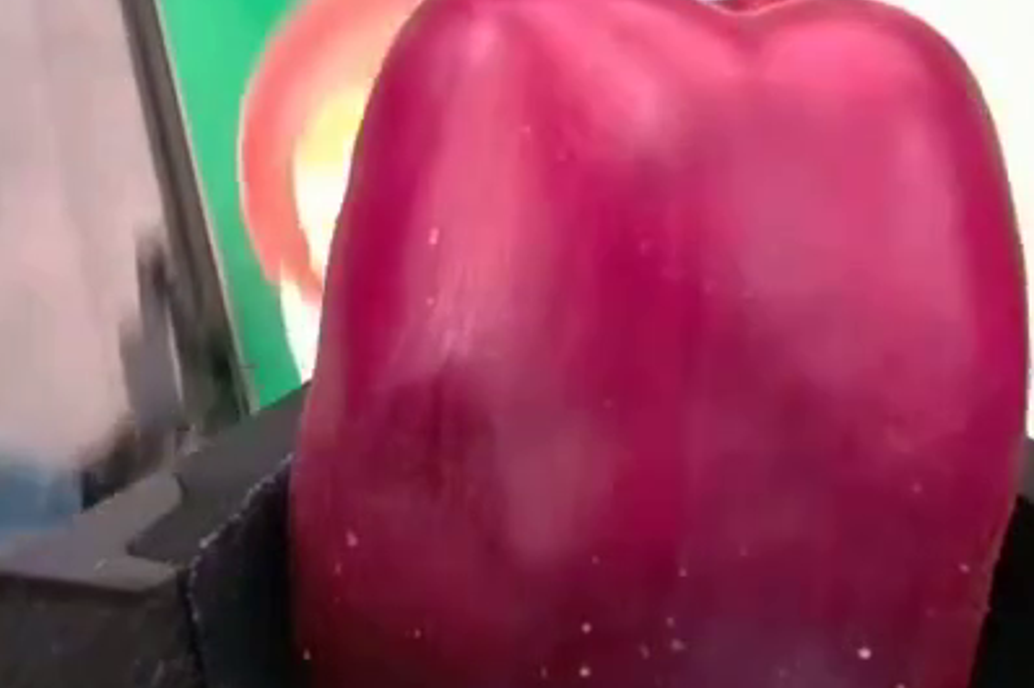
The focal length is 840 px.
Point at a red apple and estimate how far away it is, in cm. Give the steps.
Position in the image: (666, 349)
Edge pixels: (320, 338), (1024, 338)
Size in pixels = 1024 − 320 = 704 px
True size ≈ 5.4 cm
Depth = focal length × true size / size in pixels = 840 × 5.4 / 704 = 6.4 cm
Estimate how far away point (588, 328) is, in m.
0.060
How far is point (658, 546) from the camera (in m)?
0.061
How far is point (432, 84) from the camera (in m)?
0.064
